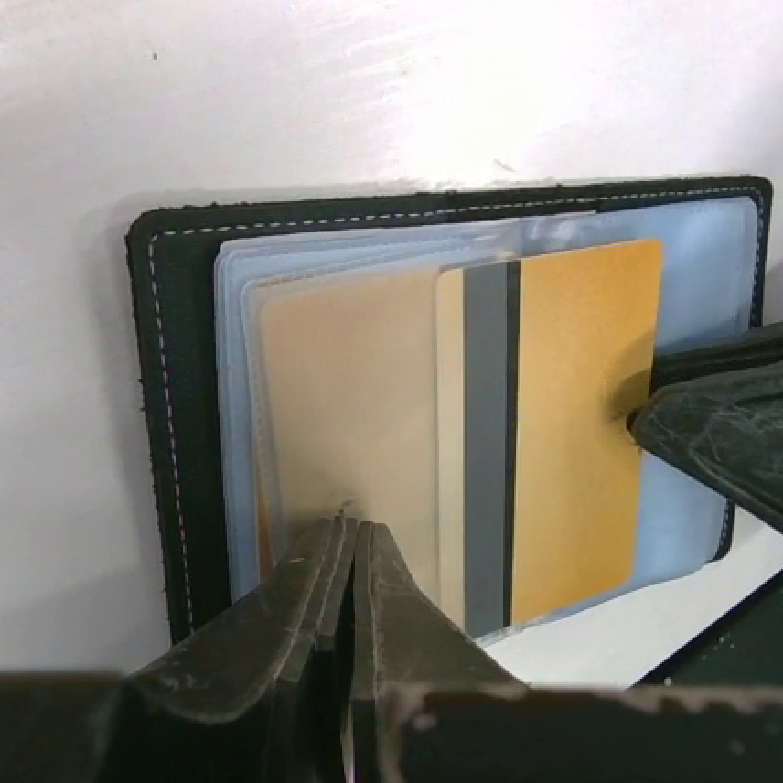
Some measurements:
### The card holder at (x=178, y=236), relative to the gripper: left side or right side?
left

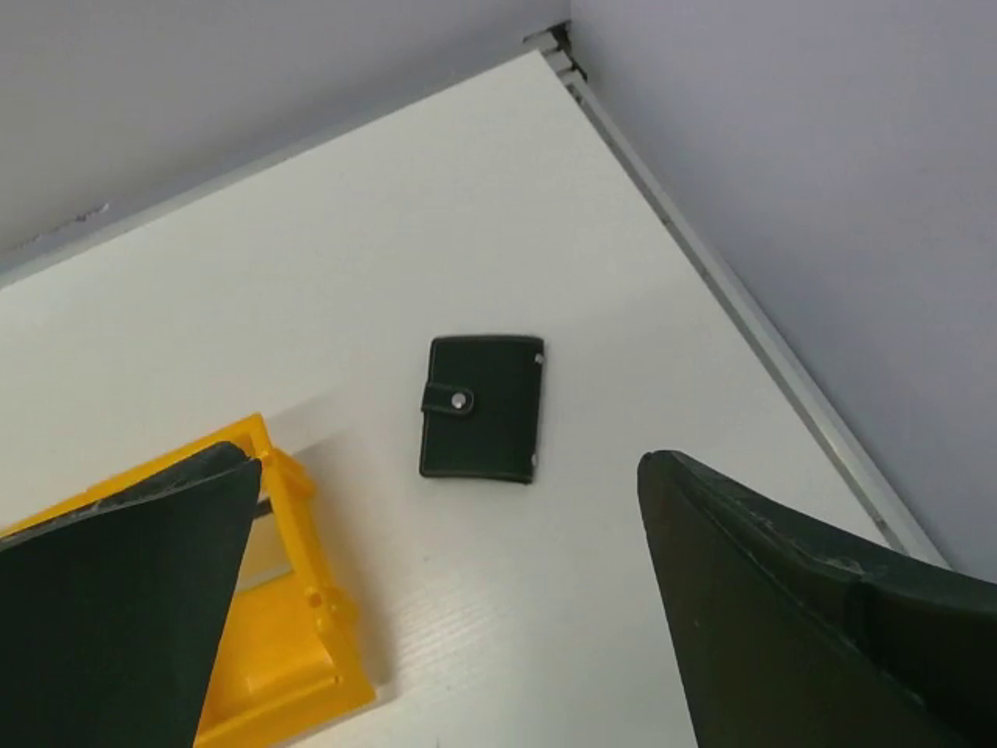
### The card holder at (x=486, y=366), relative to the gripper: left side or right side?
right

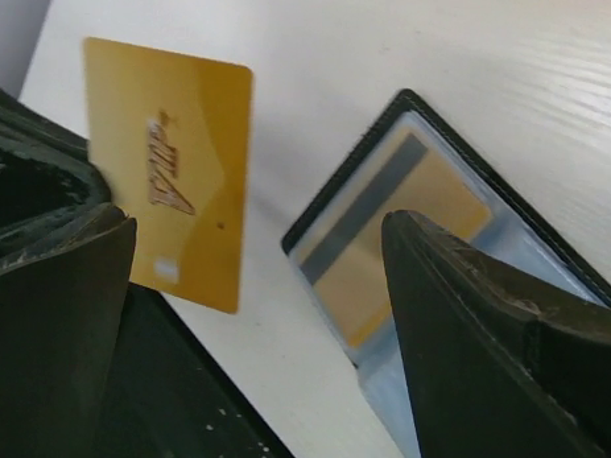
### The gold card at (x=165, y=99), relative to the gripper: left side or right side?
left

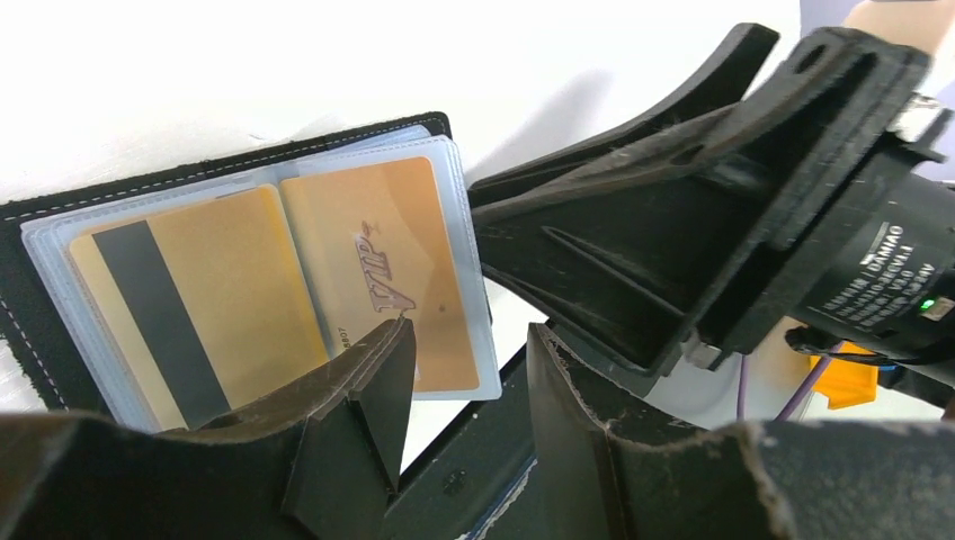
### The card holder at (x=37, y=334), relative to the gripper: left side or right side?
left

